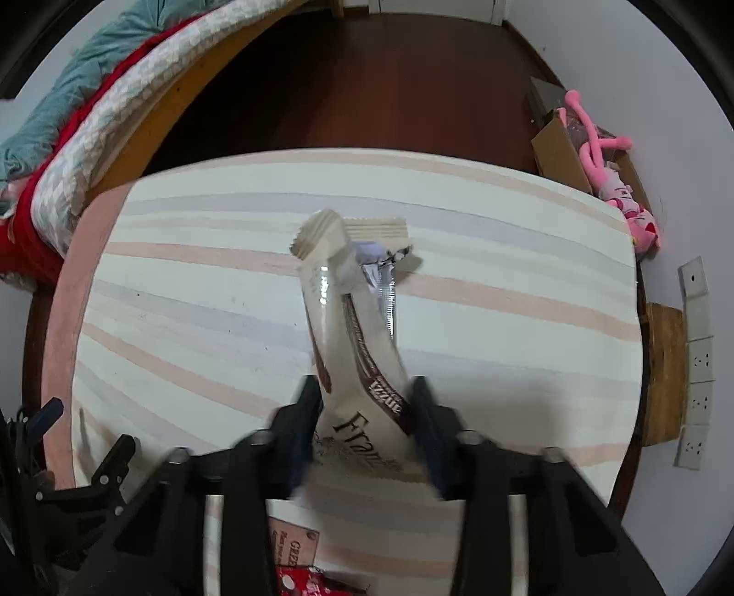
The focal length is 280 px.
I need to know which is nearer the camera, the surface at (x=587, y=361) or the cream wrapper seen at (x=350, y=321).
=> The cream wrapper seen at (x=350, y=321)
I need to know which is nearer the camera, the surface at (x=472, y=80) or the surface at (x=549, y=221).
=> The surface at (x=549, y=221)
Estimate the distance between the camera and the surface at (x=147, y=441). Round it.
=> Roughly 14 cm
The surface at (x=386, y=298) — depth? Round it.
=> Roughly 14 cm
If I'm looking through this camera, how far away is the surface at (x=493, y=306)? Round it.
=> Roughly 14 cm
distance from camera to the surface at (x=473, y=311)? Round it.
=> Roughly 14 cm
